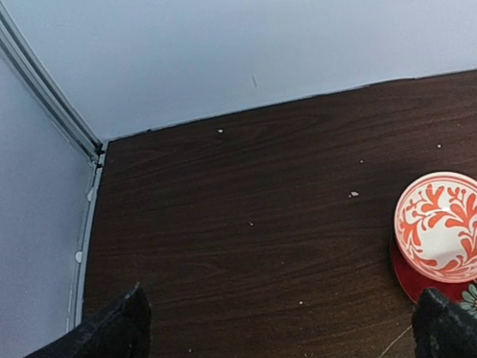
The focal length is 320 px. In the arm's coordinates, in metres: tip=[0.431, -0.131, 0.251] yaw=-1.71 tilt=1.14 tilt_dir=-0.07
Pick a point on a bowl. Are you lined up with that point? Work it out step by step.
Bowl: at (447, 226)
Spot straight below the gripper: (314, 353)
Offset right in the picture ≈ 0.150 m
Offset up in the picture ≈ 0.115 m
Picture right, in the arm's axes = (cos(yaw), sin(yaw)) = (cos(-1.71), sin(-1.71)) = (-0.139, -0.990)
Picture up, in the arm's axes = (-sin(yaw), cos(yaw)) = (0.990, -0.139)
Move = offset right × picture right + offset up × picture up = 0.150 × (-0.139, -0.990) + 0.115 × (0.990, -0.139) = (0.093, -0.164) m
Target = tip + move = (0.431, -0.131) + (0.093, -0.164) = (0.524, -0.295) m
Length of the move = √(0.093² + (-0.164)²) = 0.189 m
Lined up (within 0.02 m)? 0.189 ≥ 0.02, so no
